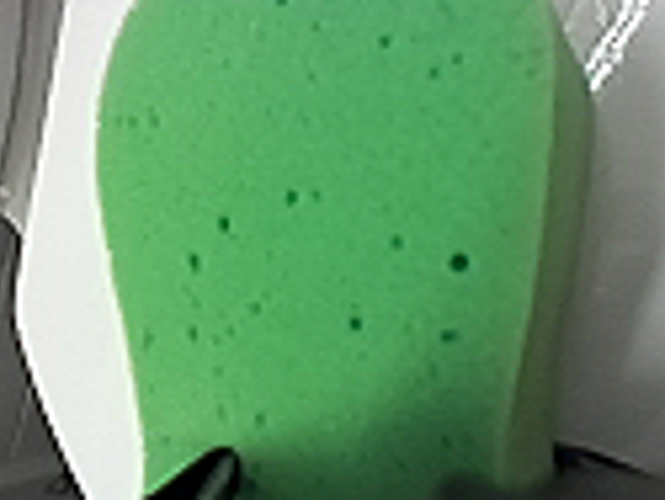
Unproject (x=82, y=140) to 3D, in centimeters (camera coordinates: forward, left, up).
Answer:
(23.8, 13.1, 5.7)

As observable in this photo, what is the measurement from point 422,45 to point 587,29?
0.221ft

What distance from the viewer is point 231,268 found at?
0.102m

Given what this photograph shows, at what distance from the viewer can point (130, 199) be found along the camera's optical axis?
4.69 inches

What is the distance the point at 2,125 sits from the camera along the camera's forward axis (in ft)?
1.192

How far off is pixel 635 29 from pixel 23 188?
1.338 ft

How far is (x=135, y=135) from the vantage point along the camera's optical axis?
0.380 feet

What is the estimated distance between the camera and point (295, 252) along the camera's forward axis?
0.093 m

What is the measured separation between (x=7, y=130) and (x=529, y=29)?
0.423 metres

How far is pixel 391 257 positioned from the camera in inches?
3.22

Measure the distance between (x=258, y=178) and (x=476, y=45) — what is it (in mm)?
47

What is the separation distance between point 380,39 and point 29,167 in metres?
0.373

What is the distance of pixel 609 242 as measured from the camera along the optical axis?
119 millimetres

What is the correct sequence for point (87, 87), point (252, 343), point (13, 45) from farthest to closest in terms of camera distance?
point (13, 45), point (87, 87), point (252, 343)

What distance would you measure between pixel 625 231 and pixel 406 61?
75 mm

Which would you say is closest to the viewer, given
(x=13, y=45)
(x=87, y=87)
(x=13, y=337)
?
(x=87, y=87)

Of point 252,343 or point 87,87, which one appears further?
point 87,87

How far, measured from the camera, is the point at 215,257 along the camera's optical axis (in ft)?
0.342

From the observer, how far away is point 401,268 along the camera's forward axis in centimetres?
8.1

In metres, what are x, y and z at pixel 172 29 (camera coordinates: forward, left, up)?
(0.107, 0.037, 0.051)

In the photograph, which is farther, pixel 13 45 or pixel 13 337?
pixel 13 337

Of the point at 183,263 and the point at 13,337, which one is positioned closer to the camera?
the point at 183,263

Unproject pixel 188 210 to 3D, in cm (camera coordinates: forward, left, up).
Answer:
(10.8, 3.4, 0.9)
